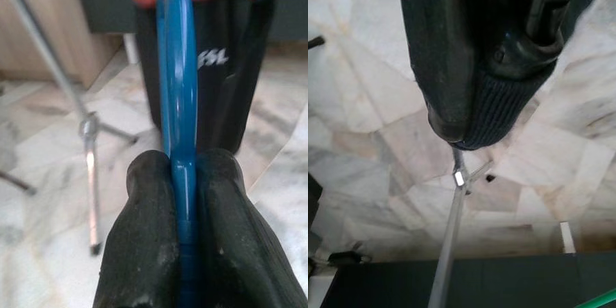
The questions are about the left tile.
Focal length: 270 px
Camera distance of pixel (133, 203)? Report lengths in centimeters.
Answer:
about 6.9 cm
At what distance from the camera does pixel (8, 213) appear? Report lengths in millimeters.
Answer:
about 911 mm
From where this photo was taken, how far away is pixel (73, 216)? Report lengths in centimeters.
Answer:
about 86.6 cm
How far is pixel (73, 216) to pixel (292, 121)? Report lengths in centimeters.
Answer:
about 86.2 cm
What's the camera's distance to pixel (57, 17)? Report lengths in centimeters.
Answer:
about 104.5 cm
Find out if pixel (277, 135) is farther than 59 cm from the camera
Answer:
yes
